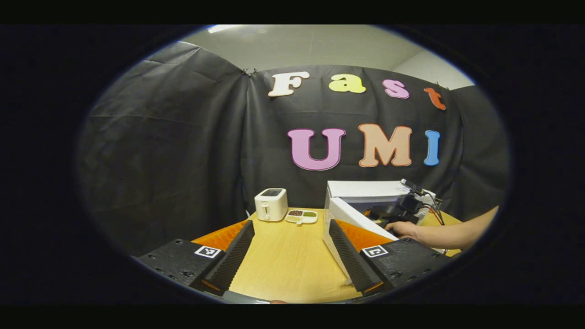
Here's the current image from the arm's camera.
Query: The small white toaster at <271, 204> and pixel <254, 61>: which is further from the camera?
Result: pixel <254, 61>
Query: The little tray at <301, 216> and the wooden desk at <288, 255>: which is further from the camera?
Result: little tray
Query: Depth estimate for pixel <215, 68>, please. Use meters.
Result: 0.552
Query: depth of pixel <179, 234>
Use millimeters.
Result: 456
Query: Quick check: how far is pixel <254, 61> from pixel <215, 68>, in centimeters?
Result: 38.4
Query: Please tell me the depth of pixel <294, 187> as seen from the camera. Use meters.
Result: 0.854
